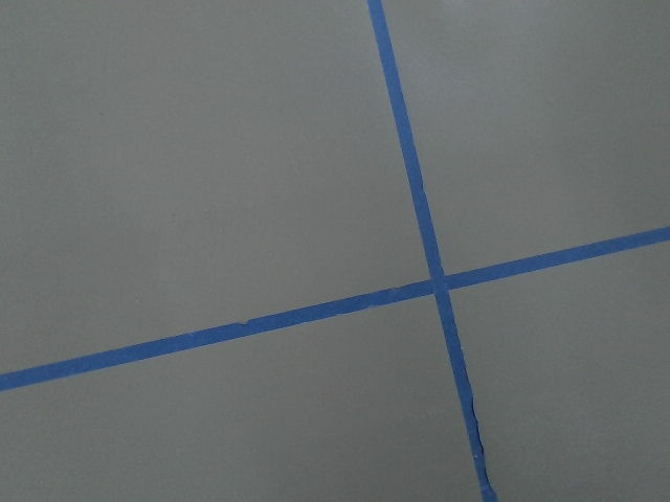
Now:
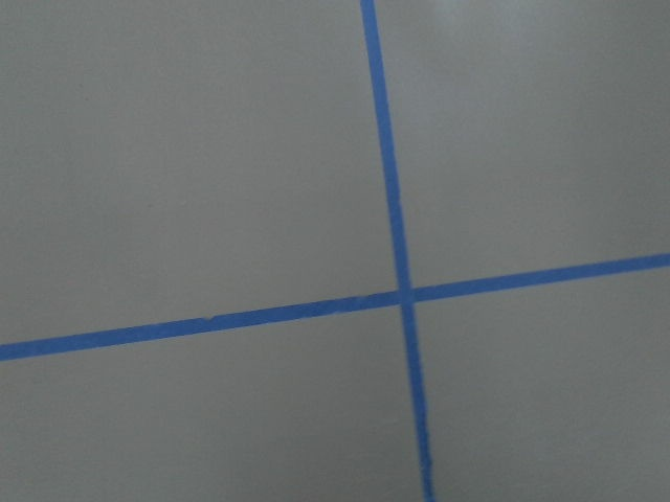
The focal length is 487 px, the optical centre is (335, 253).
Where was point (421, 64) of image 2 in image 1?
[432, 50]
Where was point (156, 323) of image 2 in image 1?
[192, 332]
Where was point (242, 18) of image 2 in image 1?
[250, 21]
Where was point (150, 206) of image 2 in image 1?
[175, 215]
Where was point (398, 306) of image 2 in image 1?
[432, 296]
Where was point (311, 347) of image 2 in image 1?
[349, 344]
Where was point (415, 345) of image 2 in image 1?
[453, 333]
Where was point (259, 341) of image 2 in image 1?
[296, 342]
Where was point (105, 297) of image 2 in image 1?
[138, 310]
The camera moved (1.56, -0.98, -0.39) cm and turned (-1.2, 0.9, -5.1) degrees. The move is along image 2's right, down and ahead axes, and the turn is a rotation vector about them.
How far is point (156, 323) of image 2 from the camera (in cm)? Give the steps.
In image 1: (192, 332)
Lens distortion: small
Corrected for the turn = (192, 332) rotated by (1.2, -0.9, 5.1) degrees = (178, 309)
Disparity in x = 178 − 156 = 22 px
Pixels from centre = 178 − 335 = -157 px
Depth = (focal length × move right − pixels from centre × move ahead) ÷ disparity = (487 × 1.56 − (-157) × (-0.39)) ÷ 22 = (759.72 − 61.23) ÷ 22 = 698.49 ÷ 22 = 31.7 cm
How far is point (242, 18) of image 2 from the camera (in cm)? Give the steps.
In image 1: (250, 21)
Lens distortion: small
Corrected for the turn = (250, 21) rotated by (1.2, -0.9, 5.1) degrees = (263, 1)
Disparity in x = 263 − 242 = 21 px
Pixels from centre = 263 − 335 = -72 px
Depth = (focal length × move right − pixels from centre × move ahead) ÷ disparity = (487 × 1.56 − (-72) × (-0.39)) ÷ 21 = (759.72 − 28.08) ÷ 21 = 731.64 ÷ 21 = 34.8 cm
